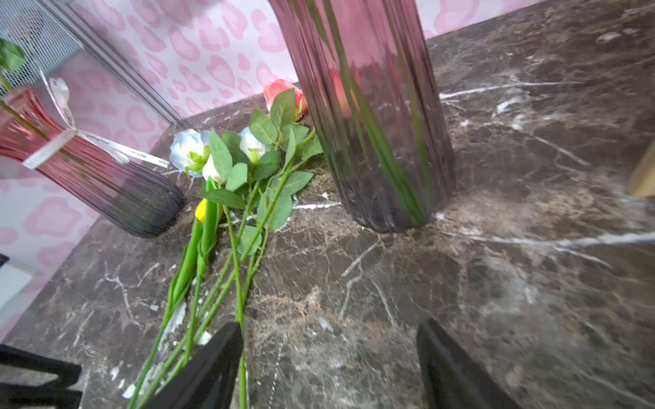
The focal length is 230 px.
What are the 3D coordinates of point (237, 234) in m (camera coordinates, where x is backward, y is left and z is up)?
(-0.292, 0.111, -0.035)

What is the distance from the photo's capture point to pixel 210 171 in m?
0.33

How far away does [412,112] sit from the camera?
0.14 m

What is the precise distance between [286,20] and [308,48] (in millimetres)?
15

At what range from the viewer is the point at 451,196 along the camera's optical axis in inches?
8.21

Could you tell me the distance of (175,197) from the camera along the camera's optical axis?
0.40 meters

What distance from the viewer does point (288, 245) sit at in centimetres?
26.1

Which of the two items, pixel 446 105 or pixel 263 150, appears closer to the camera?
pixel 446 105

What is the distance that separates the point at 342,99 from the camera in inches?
5.24

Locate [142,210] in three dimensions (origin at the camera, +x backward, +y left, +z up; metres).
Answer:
(-0.363, 0.290, -0.008)

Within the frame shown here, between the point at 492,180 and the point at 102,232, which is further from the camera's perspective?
the point at 102,232

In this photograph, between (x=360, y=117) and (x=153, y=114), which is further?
(x=153, y=114)

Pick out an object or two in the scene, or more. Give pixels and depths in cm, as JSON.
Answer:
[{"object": "plain vase", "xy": [371, 124], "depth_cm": 14.1}]

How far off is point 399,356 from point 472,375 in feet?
0.36

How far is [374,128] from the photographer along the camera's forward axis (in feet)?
0.47

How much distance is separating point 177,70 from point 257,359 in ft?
2.21

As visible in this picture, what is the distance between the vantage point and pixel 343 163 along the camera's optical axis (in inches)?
6.67

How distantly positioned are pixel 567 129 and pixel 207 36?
617 millimetres
